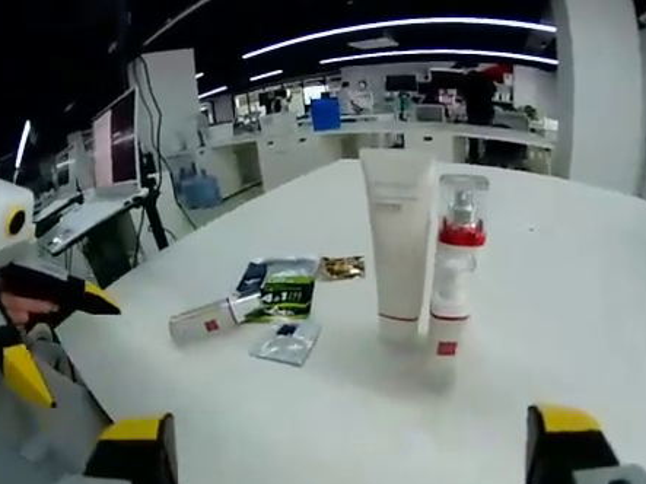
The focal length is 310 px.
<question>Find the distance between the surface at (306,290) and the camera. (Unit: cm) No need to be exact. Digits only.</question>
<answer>39</answer>
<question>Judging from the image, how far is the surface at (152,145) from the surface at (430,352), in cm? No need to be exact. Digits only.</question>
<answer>447</answer>
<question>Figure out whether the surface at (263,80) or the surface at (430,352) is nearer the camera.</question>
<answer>surface at (430,352)</answer>
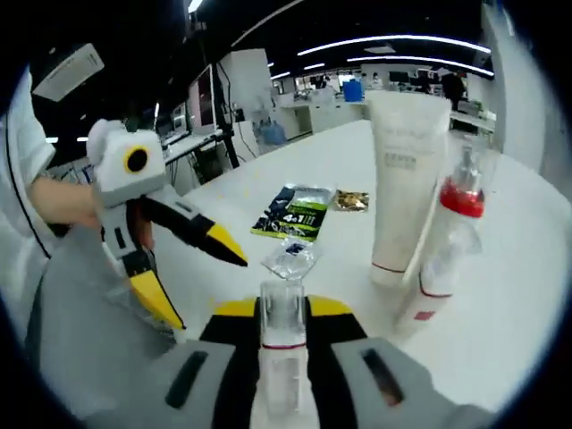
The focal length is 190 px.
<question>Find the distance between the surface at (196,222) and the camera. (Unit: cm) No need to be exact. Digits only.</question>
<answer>17</answer>
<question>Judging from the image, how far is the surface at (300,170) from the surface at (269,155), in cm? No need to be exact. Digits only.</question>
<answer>22</answer>
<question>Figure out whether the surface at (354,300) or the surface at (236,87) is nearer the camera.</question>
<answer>surface at (354,300)</answer>
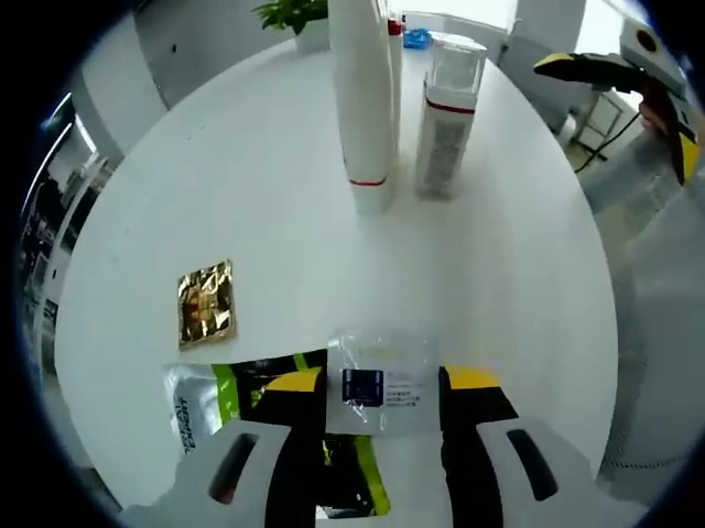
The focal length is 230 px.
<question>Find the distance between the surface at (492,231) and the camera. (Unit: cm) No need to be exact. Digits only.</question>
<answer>16</answer>
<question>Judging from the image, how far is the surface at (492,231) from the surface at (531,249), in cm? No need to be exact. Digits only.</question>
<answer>4</answer>
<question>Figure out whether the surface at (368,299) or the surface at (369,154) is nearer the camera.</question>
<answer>surface at (369,154)</answer>
